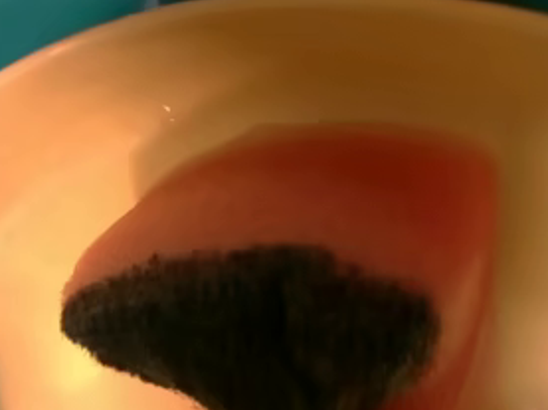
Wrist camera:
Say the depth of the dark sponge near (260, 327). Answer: The dark sponge near (260, 327) lies at roughly 8.1 centimeters from the camera.
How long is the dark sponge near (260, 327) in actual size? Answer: At its longest, the dark sponge near (260, 327) measures roughly 3.8 centimeters.
